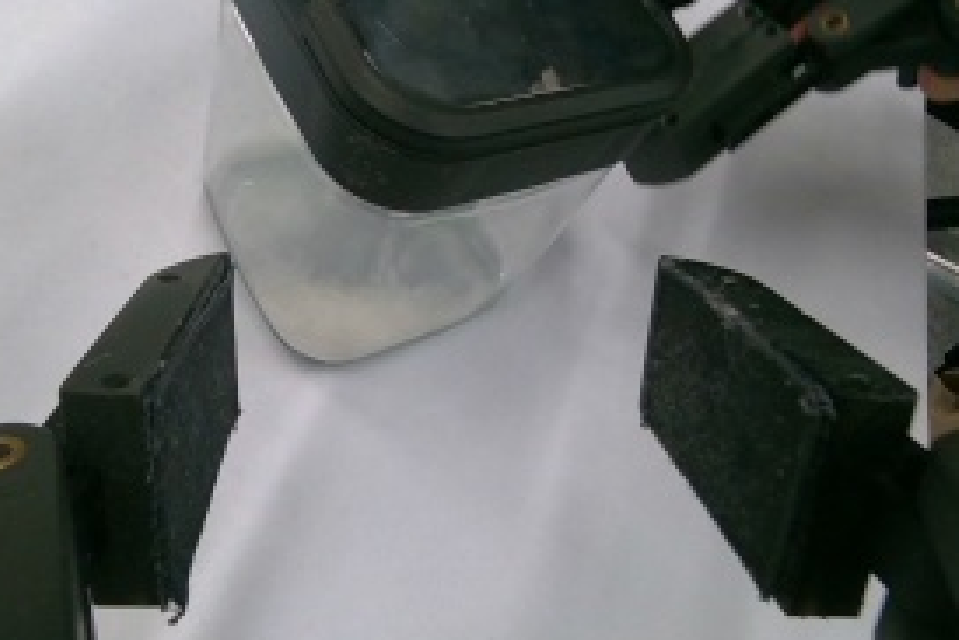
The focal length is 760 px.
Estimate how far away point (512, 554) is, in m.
0.177
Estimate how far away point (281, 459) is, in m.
0.174
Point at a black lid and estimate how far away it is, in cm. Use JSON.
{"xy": [484, 47], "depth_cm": 13.1}
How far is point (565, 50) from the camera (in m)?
0.136
